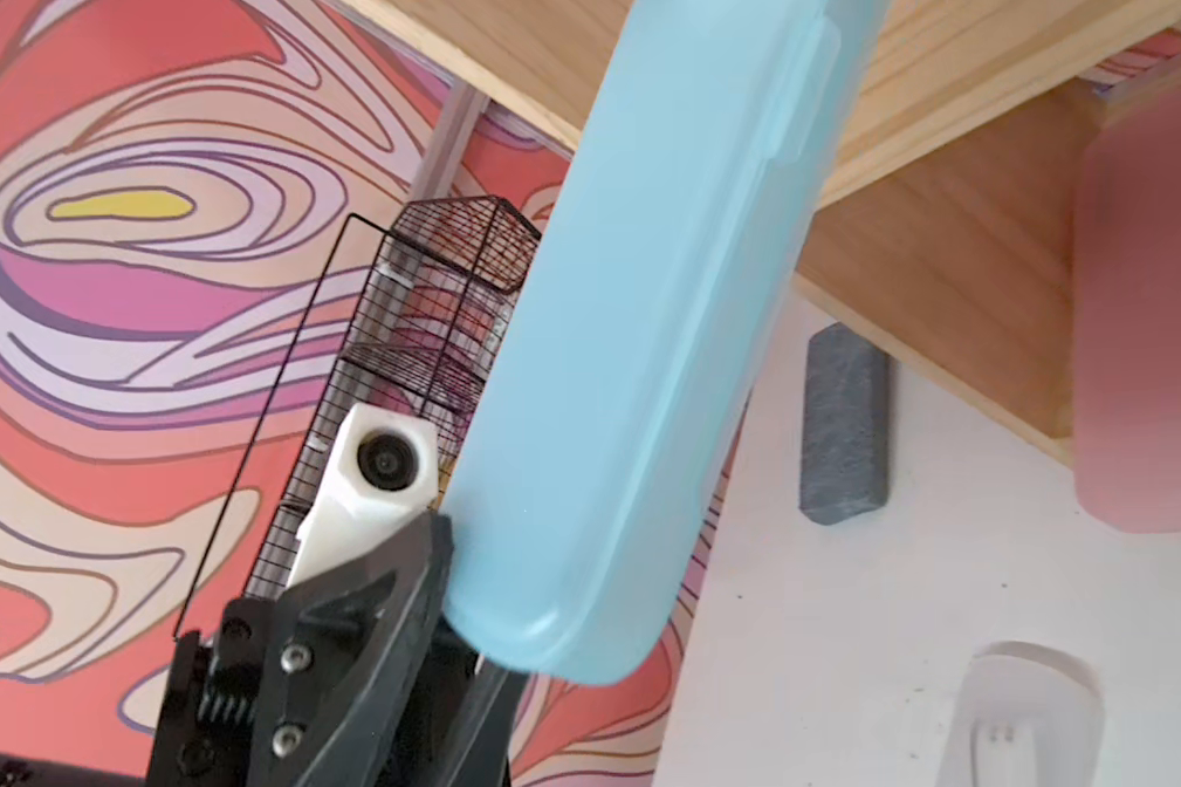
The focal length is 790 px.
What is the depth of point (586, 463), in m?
0.155
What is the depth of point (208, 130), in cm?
66.4
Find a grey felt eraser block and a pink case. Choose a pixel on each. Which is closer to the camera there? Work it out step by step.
Grey felt eraser block: at (849, 369), depth ≈ 64.6 cm
Pink case: at (1176, 462), depth ≈ 33.8 cm
Depths: 33.8 < 64.6
Answer: pink case
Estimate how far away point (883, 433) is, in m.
0.612
